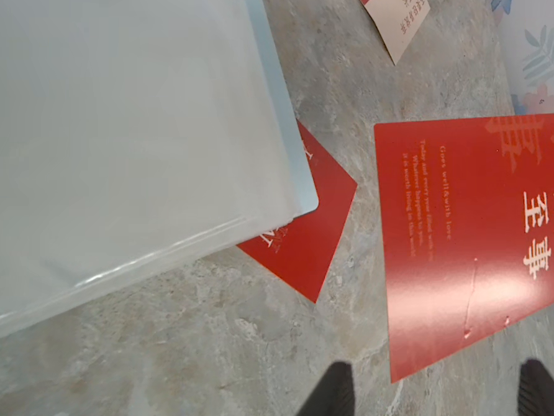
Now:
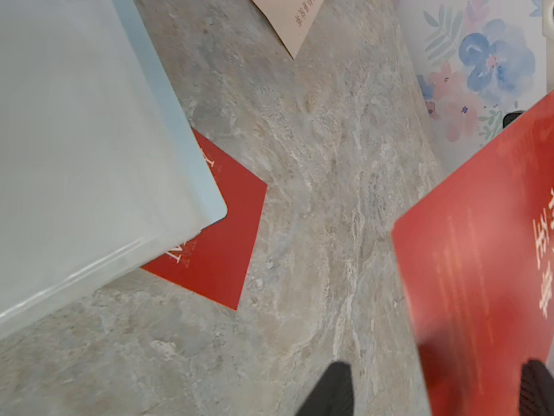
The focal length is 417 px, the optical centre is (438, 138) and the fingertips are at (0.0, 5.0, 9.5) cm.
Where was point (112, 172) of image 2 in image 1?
[224, 151]
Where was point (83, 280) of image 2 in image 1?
[187, 248]
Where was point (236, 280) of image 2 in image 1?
[318, 274]
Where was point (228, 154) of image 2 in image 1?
[325, 149]
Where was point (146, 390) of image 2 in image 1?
[226, 365]
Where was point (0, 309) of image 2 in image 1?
[116, 263]
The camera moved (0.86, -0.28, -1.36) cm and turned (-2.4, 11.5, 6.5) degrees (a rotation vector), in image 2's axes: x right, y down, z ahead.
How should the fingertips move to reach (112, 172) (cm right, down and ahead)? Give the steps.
In image 1: (224, 151)
Lens distortion: small
Corrected for the turn = (224, 151) rotated by (2.4, -11.5, -6.5) degrees = (107, 167)
Parallax in x = 107 - 112 = -5 px, too small to triangulate
Depth: about 21.3 cm
Right of the camera = (x - centre x) * depth / focal length = (112 - 438) * 21.3 / 417 = -16.7 cm
Down from the camera = (y - centre y) * depth / focal length = (172 - 138) * 21.3 / 417 = 1.7 cm
From the fingertips = (right, down, depth) - fingertips = (-16.7, 1.7, 21.3) - (0.0, 5.0, 9.5) = (-16.7, -3.3, 11.8) cm
If I closed now, would that point be between the fingertips? no
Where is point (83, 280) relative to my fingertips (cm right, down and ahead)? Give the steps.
In image 1: (187, 248)
Lens distortion: small
Corrected for the turn = (187, 248) rotated by (2.4, -11.5, -6.5) degrees = (76, 282)
Parallax in x = 76 - 83 = -7 px, too small to triangulate
Depth: about 18.2 cm
Right of the camera: about -15.5 cm
Down from the camera: about 5.8 cm
From the fingertips = (right, down, depth) - fingertips = (-15.5, 5.8, 18.2) - (0.0, 5.0, 9.5) = (-15.5, 0.8, 8.7) cm
If I closed now, would that point be between the fingertips? no
